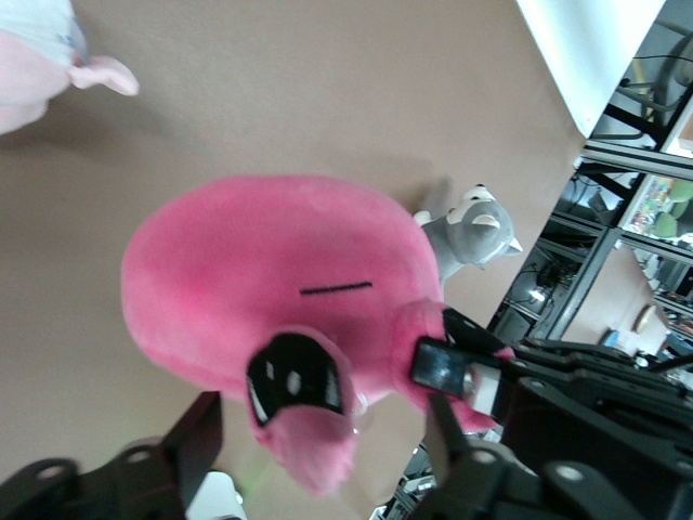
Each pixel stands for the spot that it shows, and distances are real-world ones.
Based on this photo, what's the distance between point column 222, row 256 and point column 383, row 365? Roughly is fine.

11 cm.

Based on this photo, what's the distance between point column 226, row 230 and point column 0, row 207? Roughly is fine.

28 cm.

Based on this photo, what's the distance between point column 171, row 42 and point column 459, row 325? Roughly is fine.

39 cm.

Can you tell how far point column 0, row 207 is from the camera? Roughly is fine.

37 cm.

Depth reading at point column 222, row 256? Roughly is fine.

24 cm.

